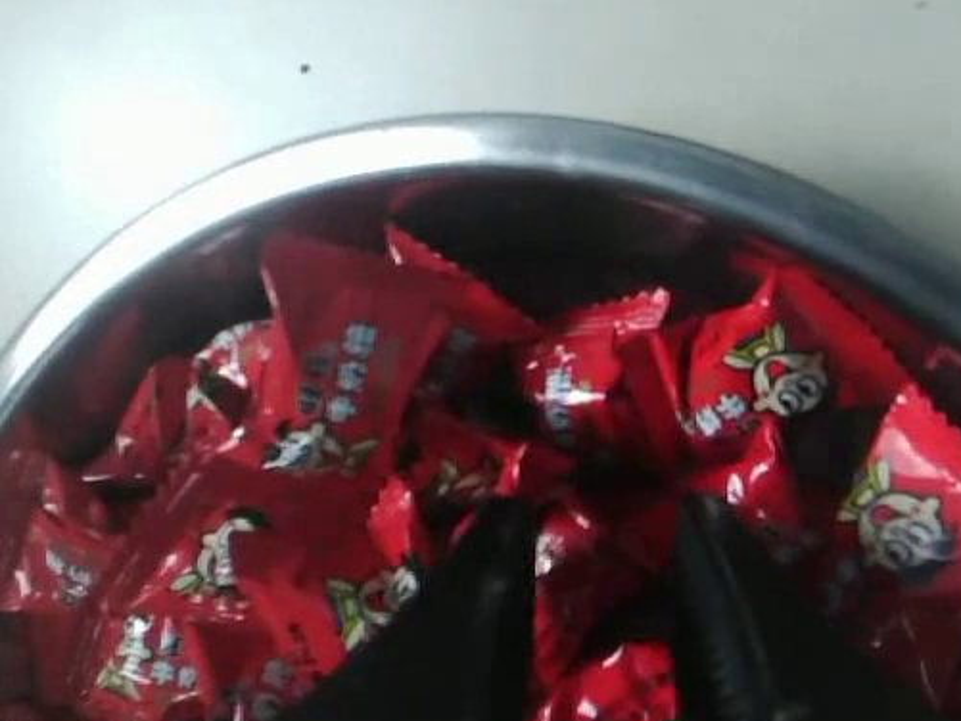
How big is the sideways gap from the hand to the wide shiny steel bowl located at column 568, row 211, and which way (centimetres)? Use signs: + is right.
Answer:
-0.5
To center the gripper's aim on the wide shiny steel bowl, which vertical direction in the camera picture?
Answer:
up
At what distance from the camera does the wide shiny steel bowl appear (centimetres)?
Answer:
13.7
